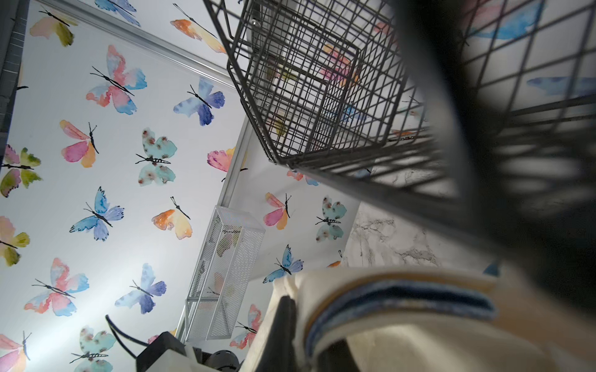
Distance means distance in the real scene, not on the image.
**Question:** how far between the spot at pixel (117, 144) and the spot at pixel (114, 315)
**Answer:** Approximately 46.1 centimeters.

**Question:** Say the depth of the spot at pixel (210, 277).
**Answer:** Approximately 59.2 centimeters.

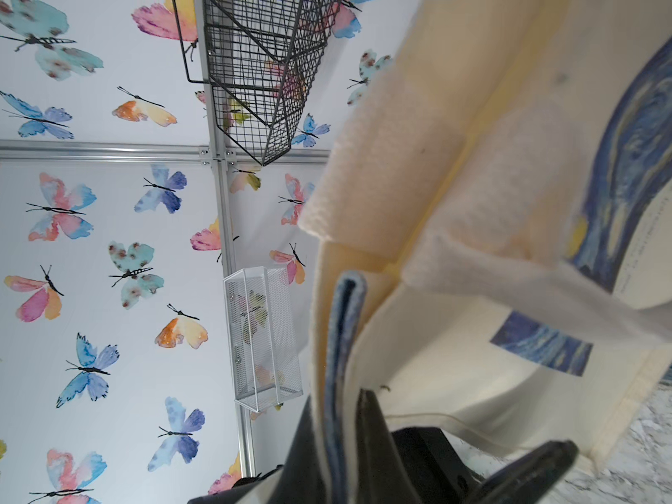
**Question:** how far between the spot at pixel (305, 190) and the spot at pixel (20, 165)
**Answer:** Approximately 63.9 centimeters.

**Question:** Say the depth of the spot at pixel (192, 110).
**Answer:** Approximately 59.2 centimeters.

